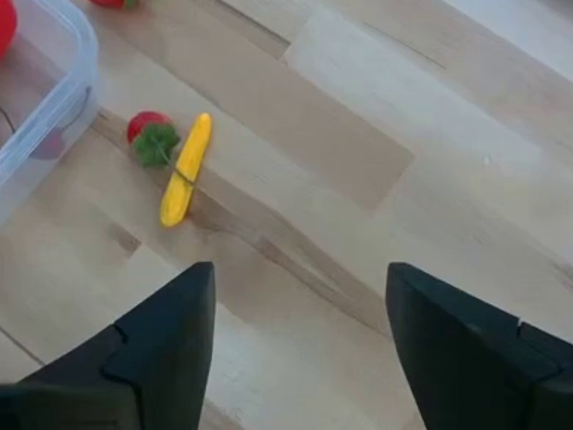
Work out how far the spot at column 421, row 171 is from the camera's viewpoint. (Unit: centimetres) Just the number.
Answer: 27.1
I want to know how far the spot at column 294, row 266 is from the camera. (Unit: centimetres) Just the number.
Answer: 26.6
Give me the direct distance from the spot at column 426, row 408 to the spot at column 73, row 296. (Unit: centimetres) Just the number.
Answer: 22.9
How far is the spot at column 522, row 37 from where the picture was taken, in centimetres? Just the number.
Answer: 27.8
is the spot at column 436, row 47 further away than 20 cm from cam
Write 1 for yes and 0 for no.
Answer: 1
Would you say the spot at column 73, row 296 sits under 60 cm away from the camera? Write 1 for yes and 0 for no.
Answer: 1
